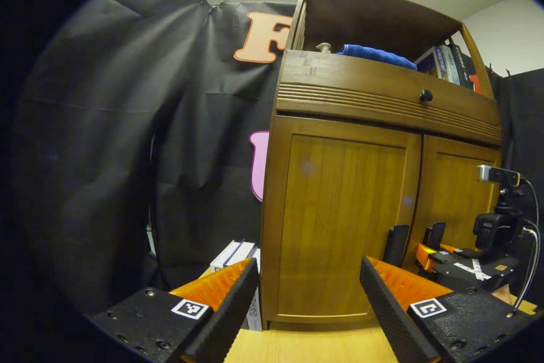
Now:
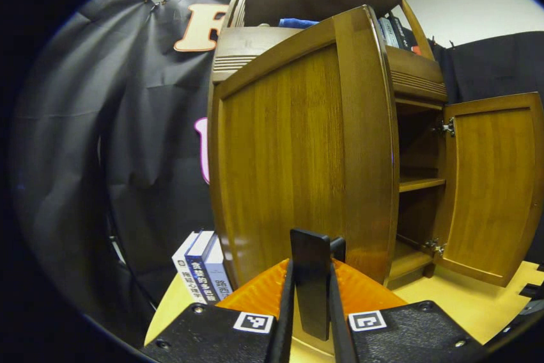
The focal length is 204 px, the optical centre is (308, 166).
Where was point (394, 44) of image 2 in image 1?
[455, 78]
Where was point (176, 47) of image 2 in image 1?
[235, 55]
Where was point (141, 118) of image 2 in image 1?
[197, 123]
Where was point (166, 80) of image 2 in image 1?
[225, 89]
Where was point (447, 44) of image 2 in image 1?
[503, 73]
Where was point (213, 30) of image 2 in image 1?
[273, 42]
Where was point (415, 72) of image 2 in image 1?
[473, 113]
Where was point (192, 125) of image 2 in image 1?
[247, 137]
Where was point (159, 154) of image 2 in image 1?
[211, 160]
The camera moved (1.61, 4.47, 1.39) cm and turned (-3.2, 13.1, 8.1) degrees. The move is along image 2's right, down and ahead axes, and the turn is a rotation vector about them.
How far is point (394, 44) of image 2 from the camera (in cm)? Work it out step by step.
Match in image 1: (455, 78)
Lens distortion: too large to triangulate
Depth by eye ~ 49.2 cm
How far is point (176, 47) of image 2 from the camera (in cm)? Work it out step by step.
Match in image 1: (235, 55)
Lens distortion: too large to triangulate
Depth by eye ~ 50.9 cm
